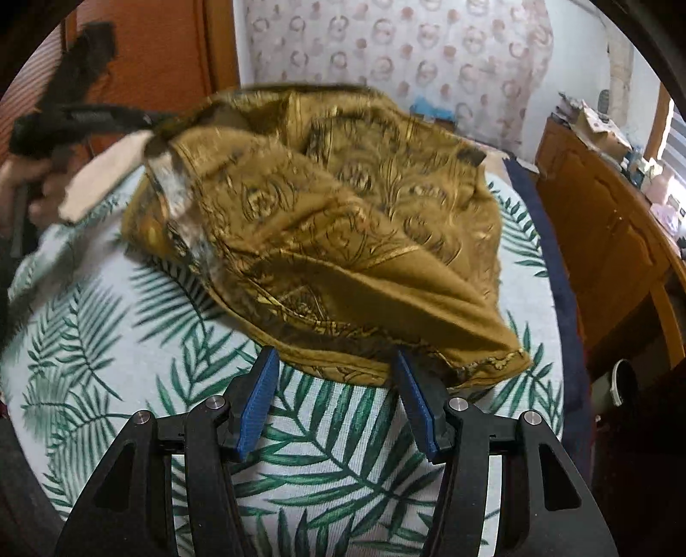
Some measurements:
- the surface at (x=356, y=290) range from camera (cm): 10.2
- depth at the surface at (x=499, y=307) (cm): 14.6
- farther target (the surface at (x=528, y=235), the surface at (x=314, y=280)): surface at (x=528, y=235)
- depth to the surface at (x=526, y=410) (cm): 10.4
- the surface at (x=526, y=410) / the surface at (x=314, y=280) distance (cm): 13.2
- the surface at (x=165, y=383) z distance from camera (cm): 12.7
